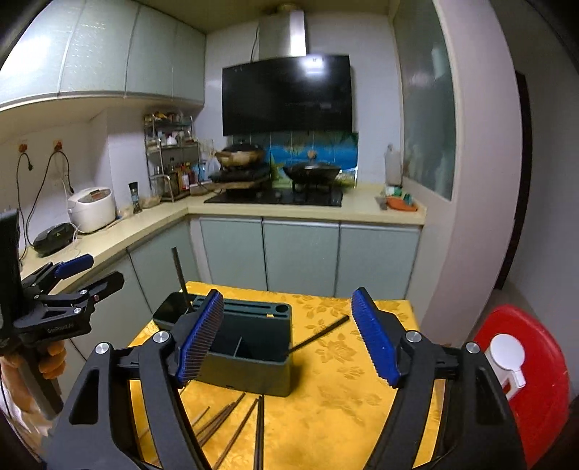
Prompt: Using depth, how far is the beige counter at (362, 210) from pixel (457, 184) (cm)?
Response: 46.8

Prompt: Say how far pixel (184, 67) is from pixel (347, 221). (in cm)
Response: 147.6

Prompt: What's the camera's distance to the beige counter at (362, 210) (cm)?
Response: 96.6

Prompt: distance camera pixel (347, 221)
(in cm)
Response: 96.3

